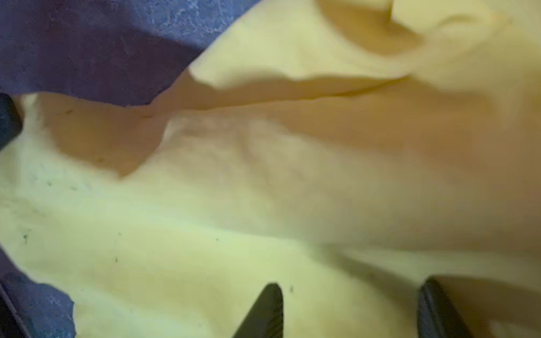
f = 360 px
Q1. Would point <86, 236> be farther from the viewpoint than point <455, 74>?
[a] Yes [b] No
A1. [a]

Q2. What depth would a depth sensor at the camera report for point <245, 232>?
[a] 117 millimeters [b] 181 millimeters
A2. [a]

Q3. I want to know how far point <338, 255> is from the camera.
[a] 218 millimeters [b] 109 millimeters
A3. [b]

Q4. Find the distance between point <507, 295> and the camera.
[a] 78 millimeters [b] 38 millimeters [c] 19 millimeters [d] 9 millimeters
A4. [a]

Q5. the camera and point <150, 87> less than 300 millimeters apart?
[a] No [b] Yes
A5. [b]

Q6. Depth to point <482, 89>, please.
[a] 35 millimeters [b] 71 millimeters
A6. [b]

